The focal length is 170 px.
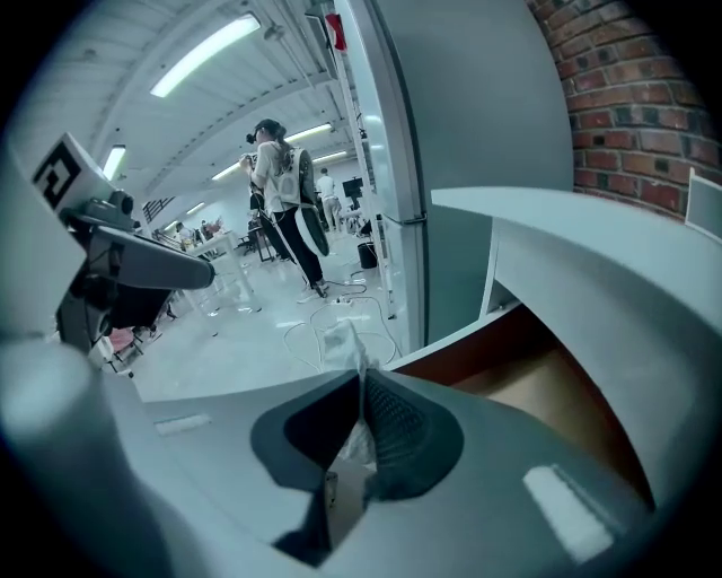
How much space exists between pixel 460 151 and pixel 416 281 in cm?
28.9

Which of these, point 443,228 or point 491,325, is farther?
point 443,228

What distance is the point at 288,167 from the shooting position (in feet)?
3.264

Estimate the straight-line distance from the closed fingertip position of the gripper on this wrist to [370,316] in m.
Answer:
1.056

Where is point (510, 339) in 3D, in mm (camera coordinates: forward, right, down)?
(176, 189, 69)

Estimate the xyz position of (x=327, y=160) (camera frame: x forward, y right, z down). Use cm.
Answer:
(414.6, -105.1, -356.6)

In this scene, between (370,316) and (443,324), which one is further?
(370,316)

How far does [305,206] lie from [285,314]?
89.5 centimetres

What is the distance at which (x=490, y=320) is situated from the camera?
0.172m

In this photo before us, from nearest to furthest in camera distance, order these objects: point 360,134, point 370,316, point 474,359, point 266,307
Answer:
point 474,359 < point 360,134 < point 370,316 < point 266,307

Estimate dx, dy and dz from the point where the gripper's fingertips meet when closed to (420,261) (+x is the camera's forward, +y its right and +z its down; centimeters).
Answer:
(25.8, 13.0, -10.8)

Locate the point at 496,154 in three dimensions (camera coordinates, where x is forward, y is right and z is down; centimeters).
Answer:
(24.3, 27.2, -27.2)

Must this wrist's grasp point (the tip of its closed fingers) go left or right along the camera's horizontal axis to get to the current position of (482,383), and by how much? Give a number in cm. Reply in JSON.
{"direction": "right", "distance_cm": 16.8}

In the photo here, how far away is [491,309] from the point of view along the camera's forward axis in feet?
0.583

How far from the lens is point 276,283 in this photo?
2.043 m

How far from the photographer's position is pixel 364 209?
1167 mm

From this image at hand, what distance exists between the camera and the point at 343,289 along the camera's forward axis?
5.135 feet

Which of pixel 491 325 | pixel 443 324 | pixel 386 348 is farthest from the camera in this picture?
pixel 386 348

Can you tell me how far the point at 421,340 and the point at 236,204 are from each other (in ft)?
18.402

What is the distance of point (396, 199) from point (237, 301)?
87.53 inches

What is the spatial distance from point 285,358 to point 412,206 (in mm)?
1049

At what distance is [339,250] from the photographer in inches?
110.82

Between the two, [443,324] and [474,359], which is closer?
[474,359]

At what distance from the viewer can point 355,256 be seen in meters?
2.321

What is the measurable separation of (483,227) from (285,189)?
1226 millimetres

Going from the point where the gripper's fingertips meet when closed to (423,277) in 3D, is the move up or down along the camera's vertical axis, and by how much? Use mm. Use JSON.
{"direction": "up", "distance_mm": 74}

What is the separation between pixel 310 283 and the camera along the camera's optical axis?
1.445 meters
